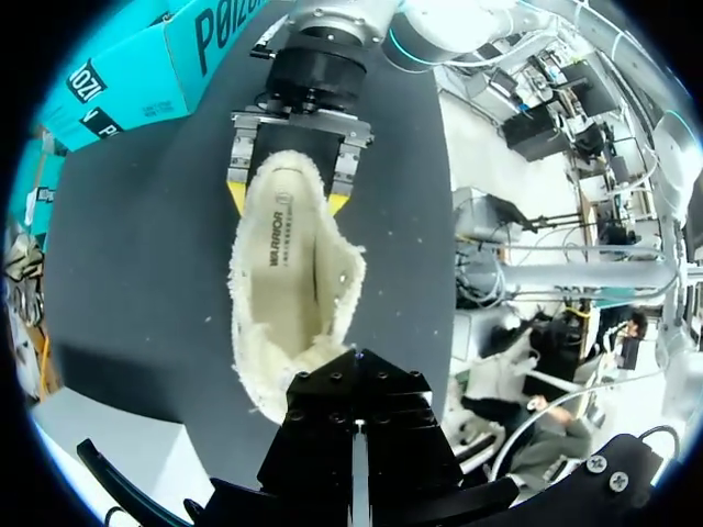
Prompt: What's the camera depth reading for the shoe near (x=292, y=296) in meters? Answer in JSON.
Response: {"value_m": 0.21}

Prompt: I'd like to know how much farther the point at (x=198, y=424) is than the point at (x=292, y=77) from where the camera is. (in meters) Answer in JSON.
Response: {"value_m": 0.08}

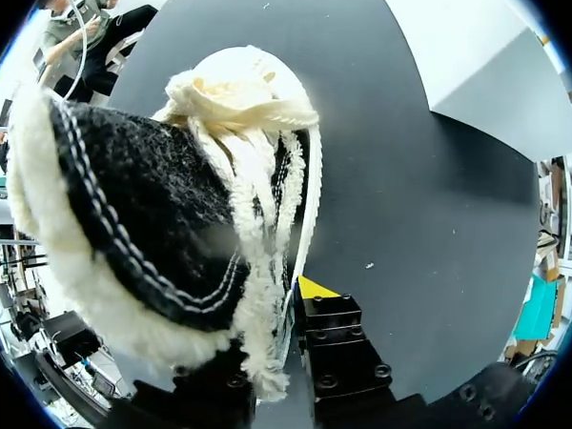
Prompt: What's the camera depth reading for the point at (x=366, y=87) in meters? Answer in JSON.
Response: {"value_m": 0.14}

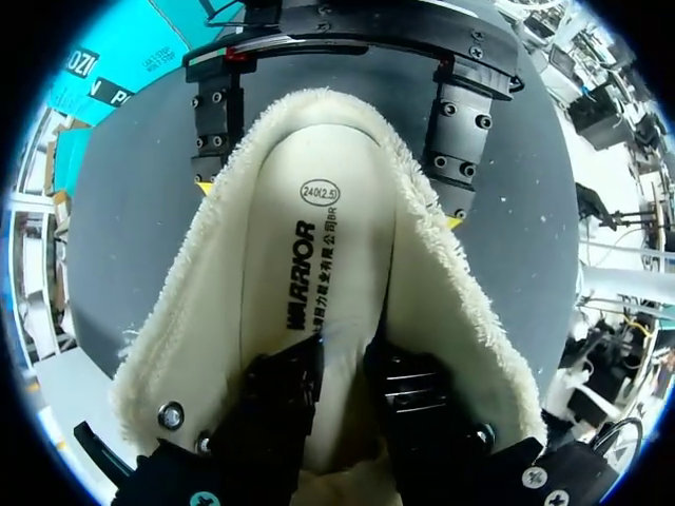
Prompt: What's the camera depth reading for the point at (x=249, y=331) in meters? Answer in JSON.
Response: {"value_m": 0.09}

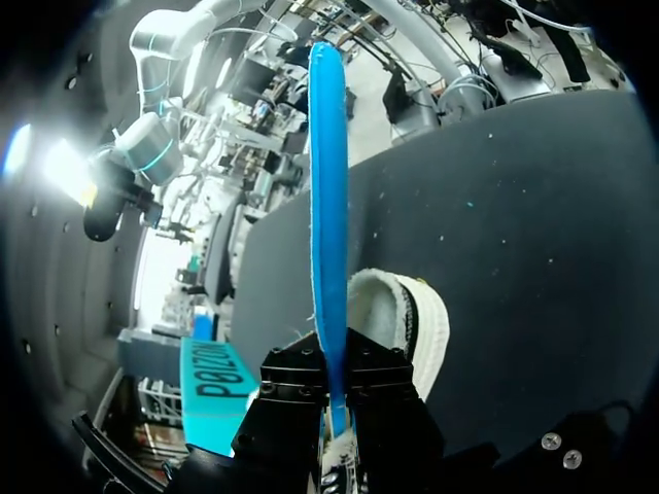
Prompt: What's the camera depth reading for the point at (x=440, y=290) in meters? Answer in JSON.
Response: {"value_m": 0.14}

